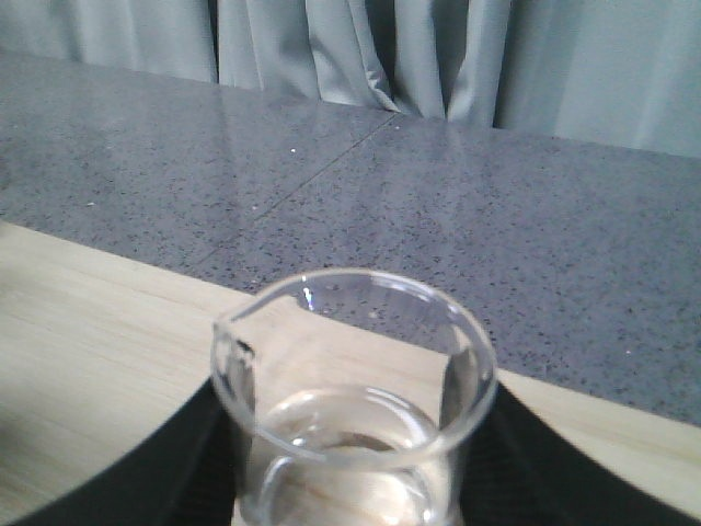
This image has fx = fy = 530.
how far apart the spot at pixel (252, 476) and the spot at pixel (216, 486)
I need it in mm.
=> 6 millimetres
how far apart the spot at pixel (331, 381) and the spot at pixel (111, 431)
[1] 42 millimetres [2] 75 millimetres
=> 2
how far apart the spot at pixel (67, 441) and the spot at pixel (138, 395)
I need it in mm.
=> 22 millimetres
